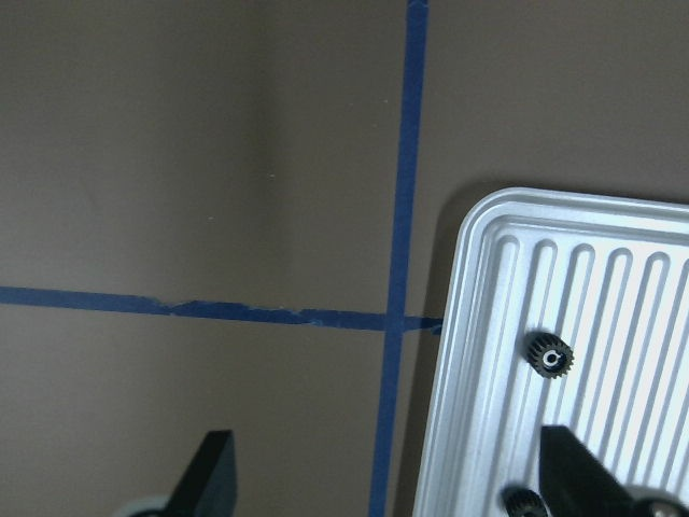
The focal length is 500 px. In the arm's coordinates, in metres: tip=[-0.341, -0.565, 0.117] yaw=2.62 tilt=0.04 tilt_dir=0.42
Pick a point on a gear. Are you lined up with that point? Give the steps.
Gear: pixel (550, 357)
Going straight down, the gripper lands at: (373, 332)
Error right in the image ≈ 0.097 m
Error up in the image ≈ -0.014 m
Image right, in the arm's axes = (cos(yaw), sin(yaw)) = (cos(2.62), sin(2.62)) = (-0.867, 0.498)
Image up, in the arm's axes = (-sin(yaw), cos(yaw)) = (-0.498, -0.867)
Move = error right * image right + error up * image up = 0.097 * (-0.867, 0.498) + (-0.014) * (-0.498, -0.867) = (-0.077, 0.060) m
New position = tip + move = (-0.341, -0.565) + (-0.077, 0.060) = (-0.418, -0.505) m
Length of the move = sqrt((-0.077)^2 + 0.060^2) = 0.098 m
Lined up (within 0.02 m)? 0.098 >= 0.02, so no
